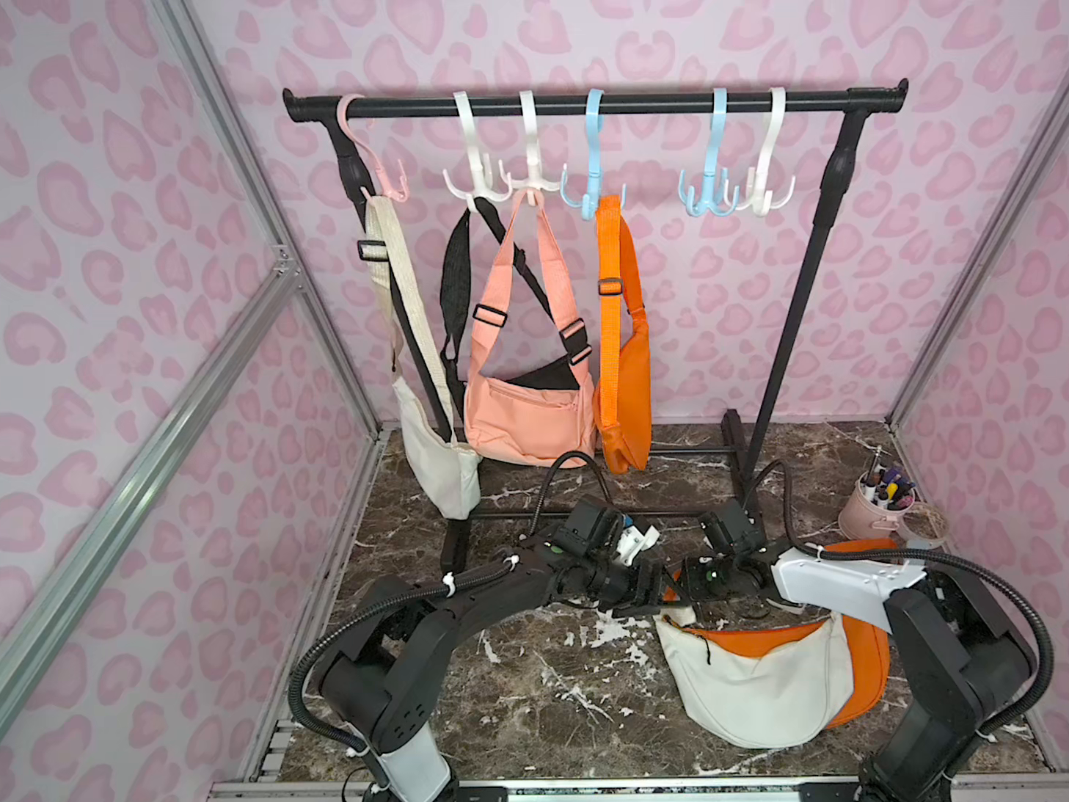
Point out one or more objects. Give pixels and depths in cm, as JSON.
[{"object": "black garment rack", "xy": [332, 111], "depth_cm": 58.4}, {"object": "pink plastic hook", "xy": [342, 103], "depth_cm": 58.0}]
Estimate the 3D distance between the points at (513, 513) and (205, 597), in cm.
50.5
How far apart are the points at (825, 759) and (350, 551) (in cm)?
87.7
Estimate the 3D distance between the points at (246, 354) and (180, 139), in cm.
28.4
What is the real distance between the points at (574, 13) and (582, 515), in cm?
66.8
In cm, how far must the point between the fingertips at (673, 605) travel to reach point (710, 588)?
6.4
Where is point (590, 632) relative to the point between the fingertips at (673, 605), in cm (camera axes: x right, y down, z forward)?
-12.8, 6.7, 9.2
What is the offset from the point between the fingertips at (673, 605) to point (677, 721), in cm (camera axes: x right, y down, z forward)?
0.7, 17.6, 0.2
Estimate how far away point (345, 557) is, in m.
1.03
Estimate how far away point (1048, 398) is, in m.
0.86
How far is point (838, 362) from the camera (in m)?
1.15
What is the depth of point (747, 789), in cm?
77.8
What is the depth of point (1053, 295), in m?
0.84
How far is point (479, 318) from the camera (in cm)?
77.4
